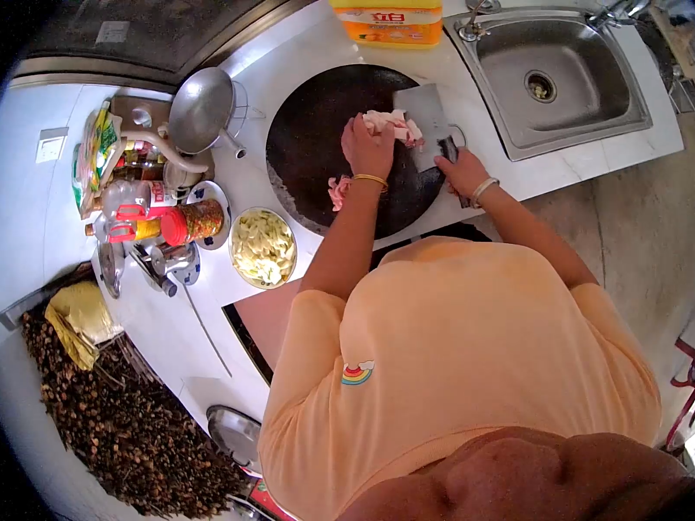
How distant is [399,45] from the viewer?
16.42 inches

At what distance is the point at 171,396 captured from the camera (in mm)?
1831

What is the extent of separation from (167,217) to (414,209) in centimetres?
56.1

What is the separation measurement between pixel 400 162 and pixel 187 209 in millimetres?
503

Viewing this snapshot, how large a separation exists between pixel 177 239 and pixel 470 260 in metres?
0.604

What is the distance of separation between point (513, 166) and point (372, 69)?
0.356 metres

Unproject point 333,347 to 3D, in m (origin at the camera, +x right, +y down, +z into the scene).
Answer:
(-0.017, 0.094, 0.278)

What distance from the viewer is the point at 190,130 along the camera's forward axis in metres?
0.518

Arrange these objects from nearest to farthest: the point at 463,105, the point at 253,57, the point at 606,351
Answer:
the point at 606,351 → the point at 463,105 → the point at 253,57

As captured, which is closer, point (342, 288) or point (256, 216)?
point (342, 288)

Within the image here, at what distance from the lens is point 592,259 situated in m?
1.057

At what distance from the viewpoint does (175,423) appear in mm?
1716

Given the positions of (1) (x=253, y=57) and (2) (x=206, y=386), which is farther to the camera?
(2) (x=206, y=386)

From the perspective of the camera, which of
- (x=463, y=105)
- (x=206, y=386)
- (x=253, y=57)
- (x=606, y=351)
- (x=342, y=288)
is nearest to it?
(x=606, y=351)

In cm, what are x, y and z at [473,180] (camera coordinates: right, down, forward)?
(21.0, -13.7, 39.8)

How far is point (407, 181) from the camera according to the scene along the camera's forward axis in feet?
1.620

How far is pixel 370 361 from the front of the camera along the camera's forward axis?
0.215 m

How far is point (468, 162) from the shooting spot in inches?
16.00

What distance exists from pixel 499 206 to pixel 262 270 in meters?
0.515

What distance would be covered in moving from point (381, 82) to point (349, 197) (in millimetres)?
265

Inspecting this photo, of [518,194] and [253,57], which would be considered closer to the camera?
[518,194]

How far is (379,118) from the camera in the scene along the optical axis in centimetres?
44.7

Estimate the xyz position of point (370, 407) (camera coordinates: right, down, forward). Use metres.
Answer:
(0.015, 0.113, 0.183)
